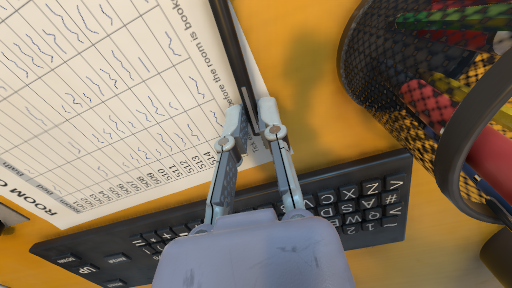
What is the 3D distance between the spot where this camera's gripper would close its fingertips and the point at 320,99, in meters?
0.056

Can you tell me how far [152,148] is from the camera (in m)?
0.173

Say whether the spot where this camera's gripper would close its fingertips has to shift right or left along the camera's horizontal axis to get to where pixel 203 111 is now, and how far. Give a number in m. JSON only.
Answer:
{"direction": "left", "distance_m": 0.038}

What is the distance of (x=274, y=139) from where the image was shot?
0.329 ft

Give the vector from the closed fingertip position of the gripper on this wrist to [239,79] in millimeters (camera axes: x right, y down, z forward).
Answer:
(-8, -26, -7)

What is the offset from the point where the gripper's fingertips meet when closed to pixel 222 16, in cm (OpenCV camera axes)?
(-1.5, -5.3, -2.6)

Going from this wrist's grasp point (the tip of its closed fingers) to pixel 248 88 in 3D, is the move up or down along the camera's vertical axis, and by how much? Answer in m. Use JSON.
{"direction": "up", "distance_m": 0.022}

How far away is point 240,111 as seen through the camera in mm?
130

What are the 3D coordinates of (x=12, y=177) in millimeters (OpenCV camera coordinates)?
(-236, 33, 194)

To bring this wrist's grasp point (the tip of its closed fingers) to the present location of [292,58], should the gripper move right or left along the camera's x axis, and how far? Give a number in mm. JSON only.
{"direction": "right", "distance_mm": 26}

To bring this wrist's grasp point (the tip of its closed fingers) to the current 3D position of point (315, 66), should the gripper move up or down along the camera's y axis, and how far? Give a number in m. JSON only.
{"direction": "up", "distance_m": 0.039}

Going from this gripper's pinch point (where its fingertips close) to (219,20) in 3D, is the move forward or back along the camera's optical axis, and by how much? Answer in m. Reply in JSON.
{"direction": "back", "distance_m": 0.025}

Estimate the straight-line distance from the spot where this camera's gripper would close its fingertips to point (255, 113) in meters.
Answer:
0.010

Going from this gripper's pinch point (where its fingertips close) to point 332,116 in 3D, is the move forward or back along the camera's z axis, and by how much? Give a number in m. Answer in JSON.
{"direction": "forward", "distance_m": 0.026}

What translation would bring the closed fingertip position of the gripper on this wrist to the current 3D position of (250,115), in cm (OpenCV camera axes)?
(-0.2, -0.6, 0.5)

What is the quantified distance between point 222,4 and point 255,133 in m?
0.078

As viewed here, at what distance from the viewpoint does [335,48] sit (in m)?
0.127

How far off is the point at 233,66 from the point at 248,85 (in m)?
0.014

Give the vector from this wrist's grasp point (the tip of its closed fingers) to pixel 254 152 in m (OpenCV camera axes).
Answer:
(0.001, 0.020, 0.046)
